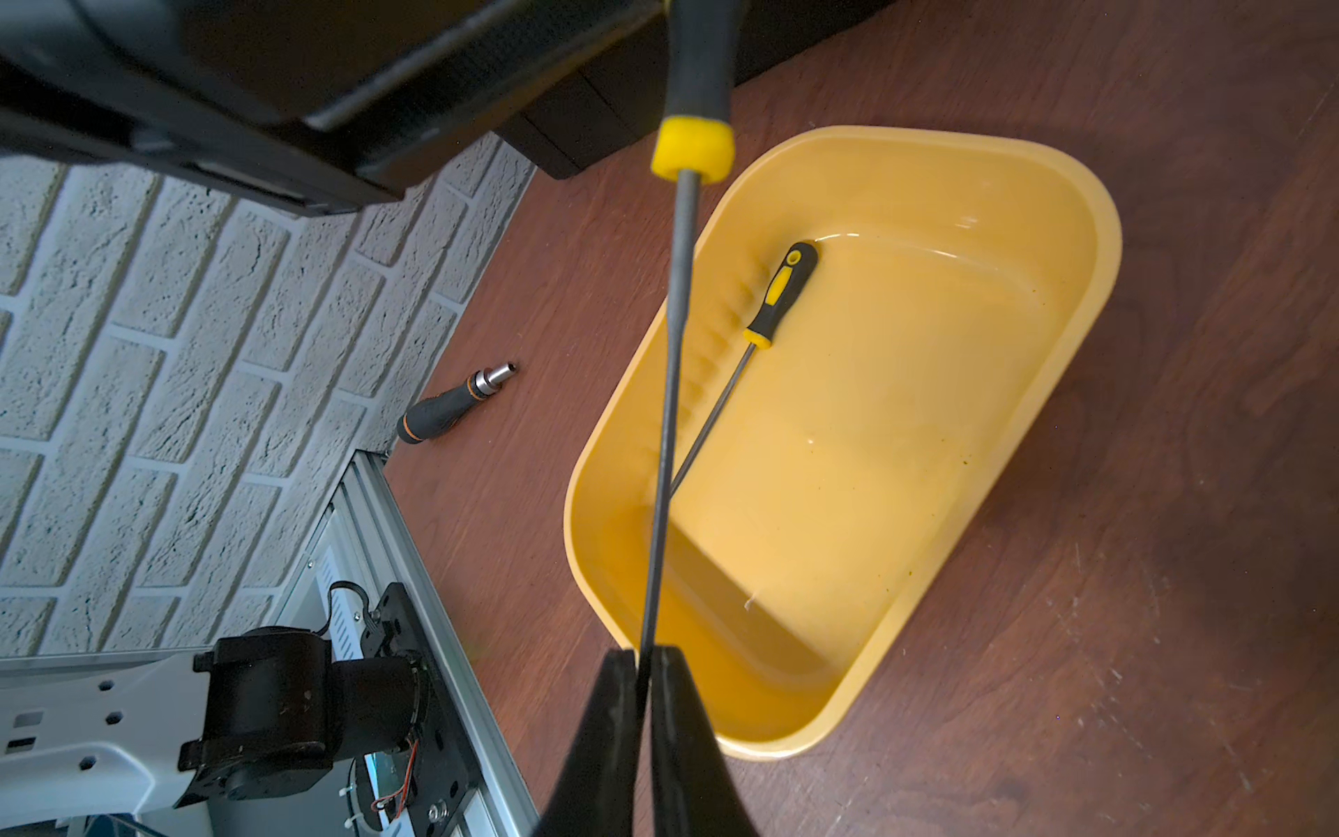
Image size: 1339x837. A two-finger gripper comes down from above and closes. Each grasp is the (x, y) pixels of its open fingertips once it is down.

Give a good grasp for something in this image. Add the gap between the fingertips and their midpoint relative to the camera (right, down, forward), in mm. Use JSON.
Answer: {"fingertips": [[451, 443], [457, 384]], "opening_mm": 60, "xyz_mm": [-193, 1, 471]}

